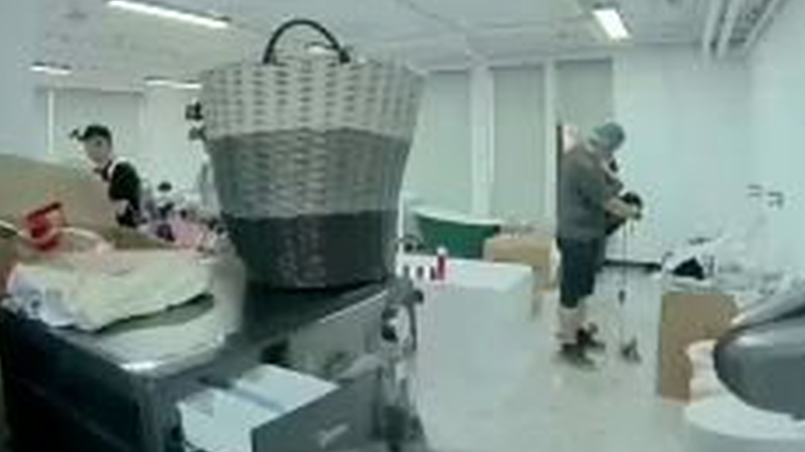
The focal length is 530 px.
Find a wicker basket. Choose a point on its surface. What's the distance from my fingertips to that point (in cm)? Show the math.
Where the fingertips would meet: at (418, 427), depth ≈ 11.0 cm
Wicker basket: at (309, 162), depth ≈ 89.9 cm
Ahead = object depth - fingertip depth = 89.9 - 11.0 = 78.9 cm
Right of the fingertips ≈ -13.3 cm
Down from the fingertips ≈ -9.1 cm
Total distance = √(ahead² + right² + down²) = √(78.9² + (-13.3)² + (-9.1)²) = 80.5 cm
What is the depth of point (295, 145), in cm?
89.0
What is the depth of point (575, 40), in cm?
477.1
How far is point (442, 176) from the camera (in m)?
5.215
